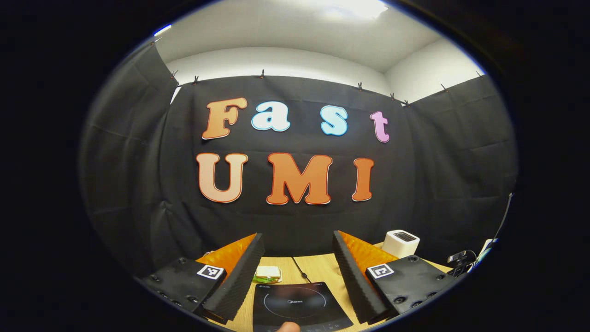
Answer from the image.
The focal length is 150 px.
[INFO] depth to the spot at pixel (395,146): 95cm
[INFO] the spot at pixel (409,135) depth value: 101cm
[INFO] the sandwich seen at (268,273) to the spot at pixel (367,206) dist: 73cm
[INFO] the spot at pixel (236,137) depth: 77cm
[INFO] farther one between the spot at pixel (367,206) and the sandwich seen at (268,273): the spot at pixel (367,206)
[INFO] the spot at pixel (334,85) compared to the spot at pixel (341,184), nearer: the spot at pixel (341,184)
